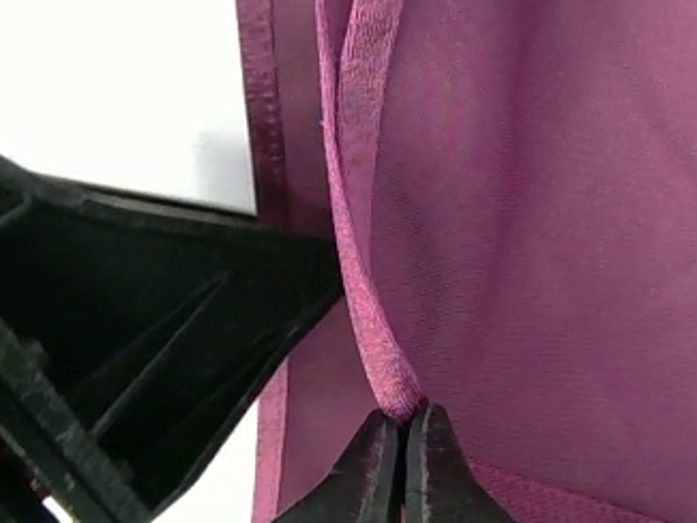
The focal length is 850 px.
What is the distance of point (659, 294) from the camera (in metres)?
0.181

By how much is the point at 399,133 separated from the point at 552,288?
0.163 ft

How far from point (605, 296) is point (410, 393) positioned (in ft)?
0.222

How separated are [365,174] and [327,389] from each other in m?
0.070

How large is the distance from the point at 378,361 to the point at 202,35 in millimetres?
124

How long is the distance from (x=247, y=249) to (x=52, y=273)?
4.2 centimetres

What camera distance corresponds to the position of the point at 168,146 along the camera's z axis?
24.8 cm

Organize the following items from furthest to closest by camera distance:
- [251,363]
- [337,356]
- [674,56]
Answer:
[337,356] > [251,363] > [674,56]

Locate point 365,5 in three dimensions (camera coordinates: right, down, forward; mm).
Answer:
(4, -55, 187)

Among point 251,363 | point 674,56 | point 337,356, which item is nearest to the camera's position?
point 674,56

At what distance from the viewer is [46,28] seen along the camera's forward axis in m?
0.257

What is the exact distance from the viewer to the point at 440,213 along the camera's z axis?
19.6cm

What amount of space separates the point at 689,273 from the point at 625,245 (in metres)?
0.015

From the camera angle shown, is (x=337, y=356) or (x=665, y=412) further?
(x=337, y=356)

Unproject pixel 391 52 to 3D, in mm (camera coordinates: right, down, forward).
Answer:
(10, -46, 189)

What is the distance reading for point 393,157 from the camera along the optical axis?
7.69 inches

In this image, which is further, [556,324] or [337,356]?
[337,356]

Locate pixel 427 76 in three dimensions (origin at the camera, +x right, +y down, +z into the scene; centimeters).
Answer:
(1.8, -4.0, 18.8)

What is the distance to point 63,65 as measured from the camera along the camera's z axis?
25.8 centimetres

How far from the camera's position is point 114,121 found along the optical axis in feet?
0.836

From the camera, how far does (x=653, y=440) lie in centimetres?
19.2

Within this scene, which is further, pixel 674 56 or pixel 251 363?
pixel 251 363

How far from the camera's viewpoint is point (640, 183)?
176 millimetres
